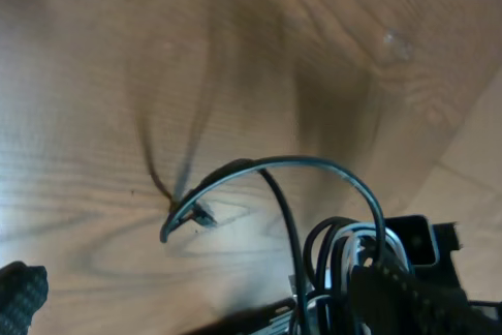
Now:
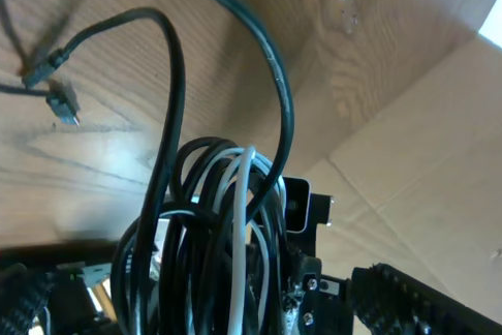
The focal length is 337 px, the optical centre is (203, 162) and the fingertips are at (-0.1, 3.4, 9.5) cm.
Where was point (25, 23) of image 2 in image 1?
[167, 176]
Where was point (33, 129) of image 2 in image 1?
[184, 240]
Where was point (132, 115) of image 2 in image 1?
[248, 202]
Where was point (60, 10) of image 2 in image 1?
[185, 158]
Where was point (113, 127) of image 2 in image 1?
[236, 216]
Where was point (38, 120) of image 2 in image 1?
[186, 232]
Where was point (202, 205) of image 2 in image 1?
[333, 287]
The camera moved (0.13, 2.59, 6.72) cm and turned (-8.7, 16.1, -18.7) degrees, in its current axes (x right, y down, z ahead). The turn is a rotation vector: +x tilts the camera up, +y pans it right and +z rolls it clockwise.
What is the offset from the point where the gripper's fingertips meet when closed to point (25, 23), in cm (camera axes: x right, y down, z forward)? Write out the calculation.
In image 1: (167, 176)
Lens distortion: small
Without the rotation = (167, 176) rotated by (8.7, -16.1, 18.7) degrees = (72, 95)
Disparity in y = 95 − 23 = 72 px
Pixels from centre = 95 − 162 = -67 px
Depth = (focal length × move down − pixels from centre × move ahead) / disparity = (337 × 2.59 − (-67) × 6.72) / 72 = (872.83 − (-450.24)) / 72 = 1323.07 / 72 = 18.4 cm
Right of the camera = (x − centre x) × depth / focal length = (25 − 203) × 18.4 / 337 = -9.7 cm
Down from the camera = (y − centre y) × depth / focal length = (23 − 162) × 18.4 / 337 = -7.6 cm
Offset = (right, down, depth) − fingertips = (-9.7, -7.6, 18.4) − (-0.1, 3.4, 9.5) = (-9.6, -11.0, 8.9) cm
Would the fingertips close on that exact spot? no
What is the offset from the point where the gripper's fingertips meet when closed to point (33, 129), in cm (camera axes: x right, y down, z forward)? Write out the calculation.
In image 1: (184, 240)
Lens distortion: small
Without the rotation = (184, 240) rotated by (8.7, -16.1, 18.7) degrees = (71, 165)
Disparity in x = 71 − 33 = 38 px
Pixels from centre = 71 − 203 = -132 px
Depth = (focal length × move right − pixels from centre × move ahead) / disparity = (337 × 0.13 − (-132) × 6.72) / 38 = (43.81 − (-887.04)) / 38 = 930.85 / 38 = 24.5 cm
Right of the camera = (x − centre x) × depth / focal length = (33 − 203) × 24.5 / 337 = -12.4 cm
Down from the camera = (y − centre y) × depth / focal length = (129 − 162) × 24.5 / 337 = -2.4 cm
Offset = (right, down, depth) − fingertips = (-12.4, -2.4, 24.5) − (-0.1, 3.4, 9.5) = (-12.3, -5.8, 15.0) cm
Would the fingertips close on that exact spot? no
